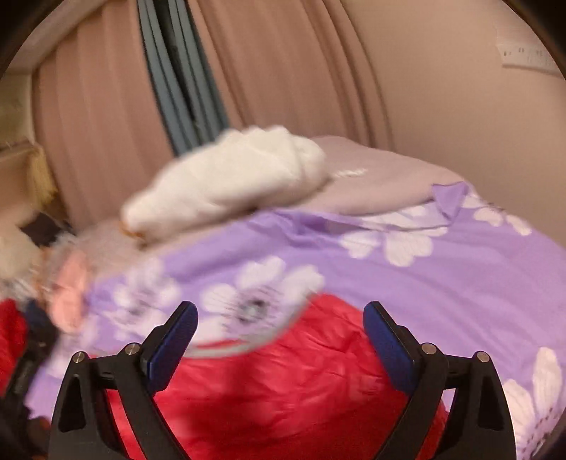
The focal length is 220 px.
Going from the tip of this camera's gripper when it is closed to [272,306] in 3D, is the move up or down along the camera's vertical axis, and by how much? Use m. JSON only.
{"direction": "down", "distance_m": 0.062}

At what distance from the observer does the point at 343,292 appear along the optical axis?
31.5 centimetres

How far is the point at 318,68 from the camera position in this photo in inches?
37.75

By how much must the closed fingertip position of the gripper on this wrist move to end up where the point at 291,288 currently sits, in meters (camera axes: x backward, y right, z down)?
(-0.233, 0.015, 0.039)

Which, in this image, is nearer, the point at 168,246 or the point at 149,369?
the point at 149,369

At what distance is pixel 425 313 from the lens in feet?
0.740

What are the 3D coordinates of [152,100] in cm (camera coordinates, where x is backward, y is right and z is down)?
(-90.4, -75.5, -83.3)

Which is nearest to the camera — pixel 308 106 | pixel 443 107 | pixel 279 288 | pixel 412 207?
pixel 279 288

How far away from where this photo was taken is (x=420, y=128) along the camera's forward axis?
84.1cm

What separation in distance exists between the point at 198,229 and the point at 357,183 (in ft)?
1.393

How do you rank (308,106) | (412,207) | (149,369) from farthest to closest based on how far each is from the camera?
1. (308,106)
2. (412,207)
3. (149,369)

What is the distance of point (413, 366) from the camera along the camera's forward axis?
60mm

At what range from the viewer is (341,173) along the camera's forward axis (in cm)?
64.4

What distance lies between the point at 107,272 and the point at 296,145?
2.289 ft

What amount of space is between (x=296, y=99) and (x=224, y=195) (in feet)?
2.998

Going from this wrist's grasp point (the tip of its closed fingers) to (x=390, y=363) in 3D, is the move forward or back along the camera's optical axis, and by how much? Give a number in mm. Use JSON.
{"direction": "back", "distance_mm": 52}

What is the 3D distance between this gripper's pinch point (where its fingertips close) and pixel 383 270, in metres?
0.253

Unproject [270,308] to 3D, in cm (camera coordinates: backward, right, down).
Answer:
(-33.2, -1.9, 10.1)

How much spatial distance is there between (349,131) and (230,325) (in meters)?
1.268

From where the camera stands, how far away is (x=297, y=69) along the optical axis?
0.949 metres

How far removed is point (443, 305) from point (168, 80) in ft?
4.820

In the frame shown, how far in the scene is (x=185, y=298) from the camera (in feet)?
1.351

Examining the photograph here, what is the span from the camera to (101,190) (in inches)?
41.26

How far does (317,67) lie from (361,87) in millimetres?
291

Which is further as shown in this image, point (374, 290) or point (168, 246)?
point (168, 246)

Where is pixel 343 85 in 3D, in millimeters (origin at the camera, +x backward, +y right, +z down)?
(-1019, 366, -947)

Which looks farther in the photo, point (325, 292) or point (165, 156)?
point (165, 156)
